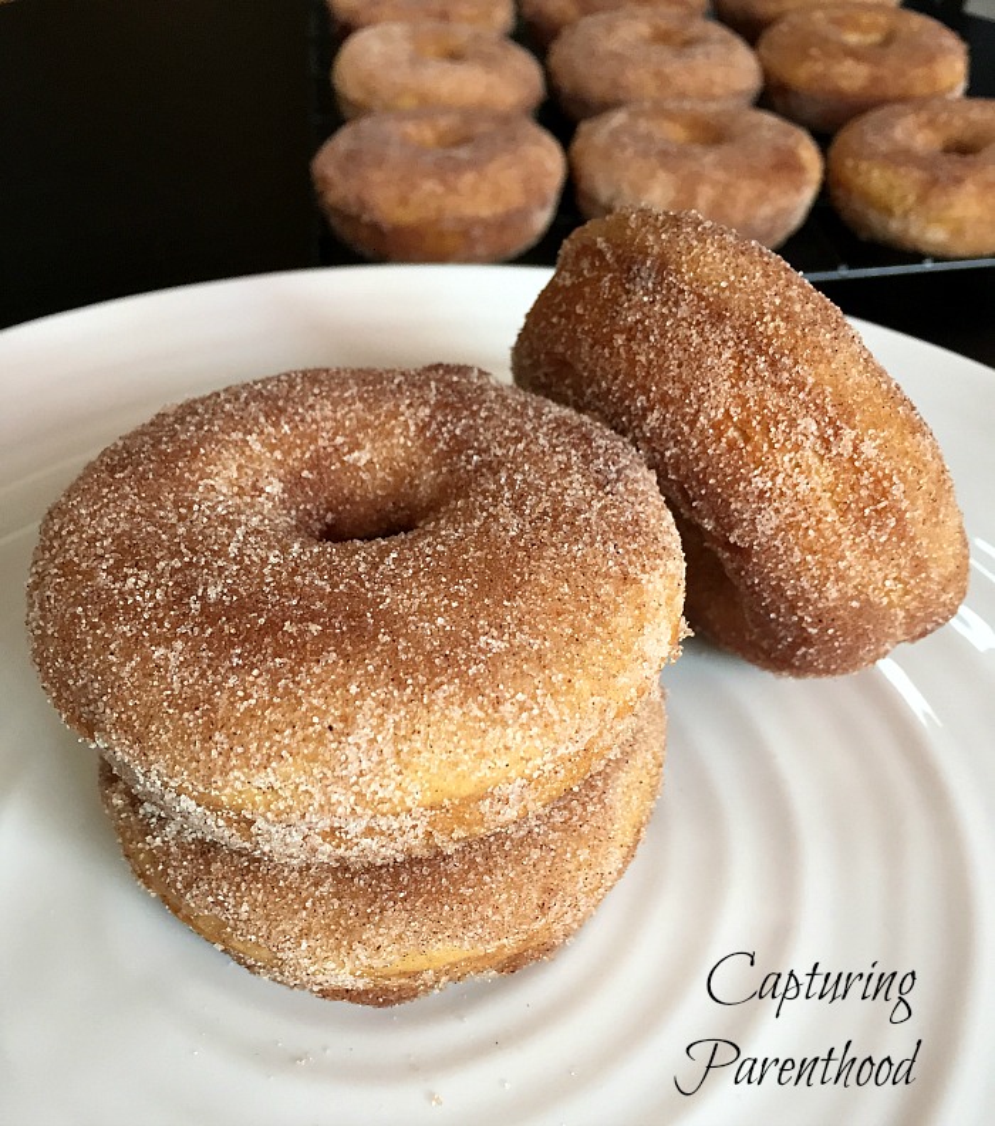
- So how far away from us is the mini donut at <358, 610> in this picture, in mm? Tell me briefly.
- Estimated at 182 mm.
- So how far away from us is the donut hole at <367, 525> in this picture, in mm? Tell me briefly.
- Estimated at 211 mm.
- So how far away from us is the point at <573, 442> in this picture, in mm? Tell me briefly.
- Estimated at 206 mm.
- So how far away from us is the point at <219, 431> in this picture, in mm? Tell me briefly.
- Estimated at 210 mm.
